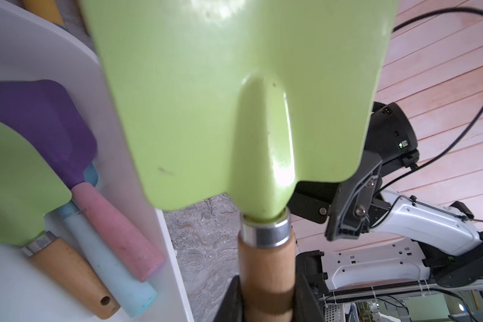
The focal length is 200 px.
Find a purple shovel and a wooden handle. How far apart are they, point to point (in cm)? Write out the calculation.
Purple shovel: at (47, 108), depth ≈ 18.2 cm
Wooden handle: at (59, 261), depth ≈ 15.8 cm
Gap in the image plane ≈ 12.6 cm
Depth gap = 18.2 − 15.8 = 2.4 cm
Straight-line distance = √(gap in the image plane² + depth gap²) = √(12.6² + 2.4²) = 12.8 cm
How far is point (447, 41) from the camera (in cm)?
59.2
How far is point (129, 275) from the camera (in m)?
0.177
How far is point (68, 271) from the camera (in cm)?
16.1
